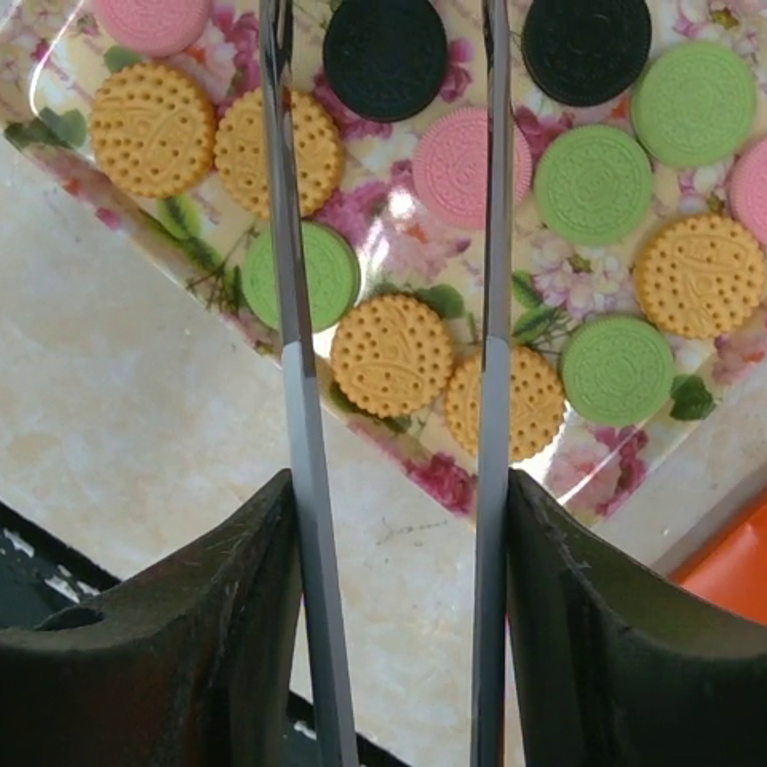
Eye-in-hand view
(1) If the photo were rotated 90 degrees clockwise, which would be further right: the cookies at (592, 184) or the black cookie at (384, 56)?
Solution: The black cookie.
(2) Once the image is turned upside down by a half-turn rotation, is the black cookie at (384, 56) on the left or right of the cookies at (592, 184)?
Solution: Right.
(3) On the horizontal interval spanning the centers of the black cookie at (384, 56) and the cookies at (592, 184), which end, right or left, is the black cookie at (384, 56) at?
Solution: Left.
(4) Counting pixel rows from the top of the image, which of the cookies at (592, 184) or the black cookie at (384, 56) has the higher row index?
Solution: The cookies.
